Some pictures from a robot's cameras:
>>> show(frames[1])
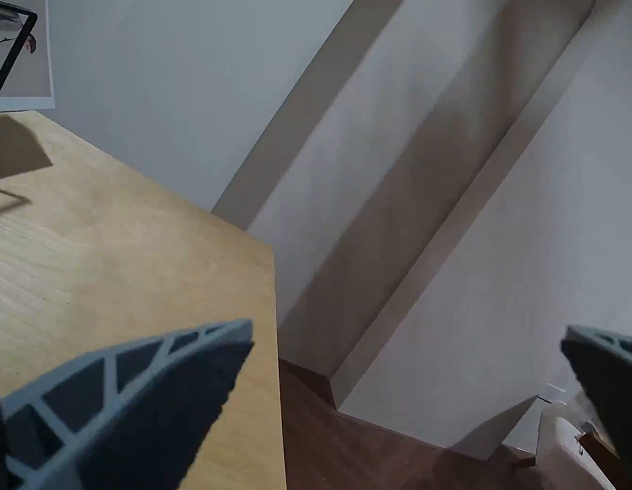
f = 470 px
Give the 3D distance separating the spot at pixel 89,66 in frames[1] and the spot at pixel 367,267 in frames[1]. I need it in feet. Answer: 3.9
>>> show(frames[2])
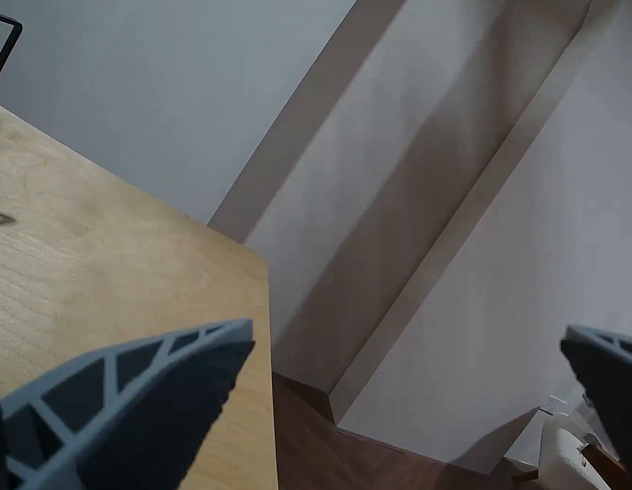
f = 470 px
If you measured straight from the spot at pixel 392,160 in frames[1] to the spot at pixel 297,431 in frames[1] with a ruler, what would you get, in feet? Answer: 3.3
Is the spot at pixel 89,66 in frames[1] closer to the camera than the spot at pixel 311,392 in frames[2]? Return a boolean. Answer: True
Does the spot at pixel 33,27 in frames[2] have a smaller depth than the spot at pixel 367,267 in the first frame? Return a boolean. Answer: True
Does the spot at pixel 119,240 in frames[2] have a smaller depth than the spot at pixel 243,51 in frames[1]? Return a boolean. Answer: True
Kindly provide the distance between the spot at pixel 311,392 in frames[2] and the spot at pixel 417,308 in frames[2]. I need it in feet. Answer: 1.9
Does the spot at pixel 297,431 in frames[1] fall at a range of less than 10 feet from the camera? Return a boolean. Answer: True
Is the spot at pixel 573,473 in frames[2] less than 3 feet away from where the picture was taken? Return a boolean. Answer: False
